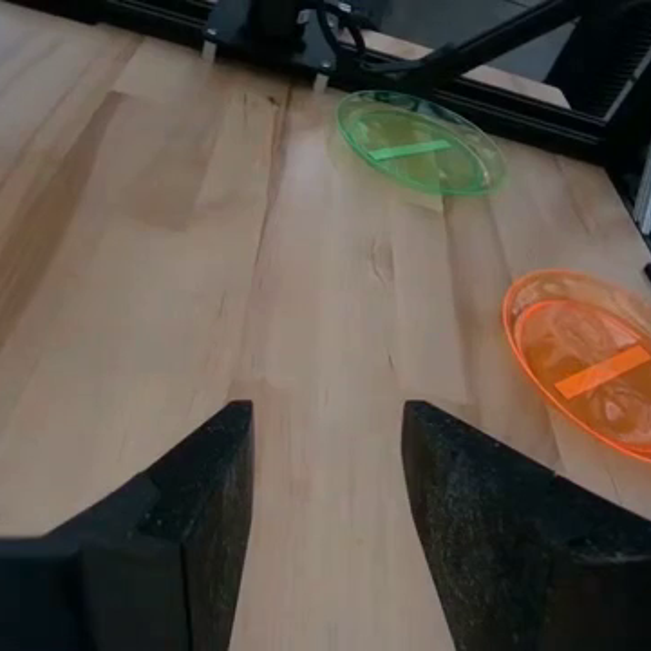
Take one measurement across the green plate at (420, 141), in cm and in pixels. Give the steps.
True size ≈ 15.9 cm
Edge pixels: (336, 111), (501, 177)
Size in pixels = sqrt((501 - 336)^2 + (177 - 111)^2) = 178 px
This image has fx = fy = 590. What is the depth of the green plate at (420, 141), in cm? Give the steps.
Depth = focal length * true size / size in pixels = 590 * 15.9 / 178 = 52.7 cm
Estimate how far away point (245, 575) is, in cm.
23.8
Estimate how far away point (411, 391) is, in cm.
32.7
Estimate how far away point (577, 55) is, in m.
1.089
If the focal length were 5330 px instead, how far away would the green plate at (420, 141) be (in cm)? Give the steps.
Depth = focal length * true size / size in pixels = 5330 * 15.9 / 178 = 476.1 cm
